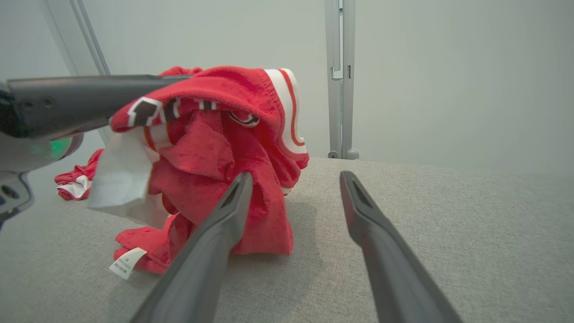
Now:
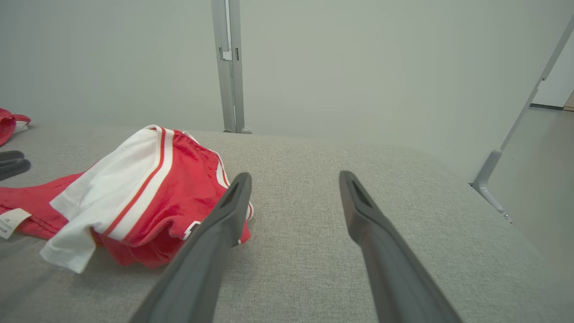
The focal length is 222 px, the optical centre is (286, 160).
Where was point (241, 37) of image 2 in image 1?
[354, 53]
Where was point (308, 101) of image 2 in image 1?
[435, 117]
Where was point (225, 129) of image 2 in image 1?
[330, 151]
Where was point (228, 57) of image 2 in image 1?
[340, 76]
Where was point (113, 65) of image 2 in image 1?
hidden
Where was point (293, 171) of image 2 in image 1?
[464, 226]
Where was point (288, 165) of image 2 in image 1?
[452, 215]
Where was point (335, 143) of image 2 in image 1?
[507, 180]
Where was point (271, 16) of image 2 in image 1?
[391, 24]
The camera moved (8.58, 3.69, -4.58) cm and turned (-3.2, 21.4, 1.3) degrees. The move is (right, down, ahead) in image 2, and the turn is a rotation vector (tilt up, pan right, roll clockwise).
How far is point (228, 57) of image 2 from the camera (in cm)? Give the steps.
In image 1: (340, 76)
Lens distortion: small
Without the rotation = (340, 76) rotated by (3.2, -21.4, -1.3) degrees = (254, 63)
Disparity in x = 254 - 228 = 26 px
Pixels from centre = 254 - 286 = -32 px
Depth = (focal length · move right - pixels from centre · move ahead) / disparity = (222 · 8.58 - (-32) · (-4.58)) / 26 = (1904.76 - 146.56) / 26 = 1758.2 / 26 = 67.6 cm
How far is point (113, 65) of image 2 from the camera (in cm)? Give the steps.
In image 1: hidden, so can't triangulate
Depth ≈ 69.7 cm
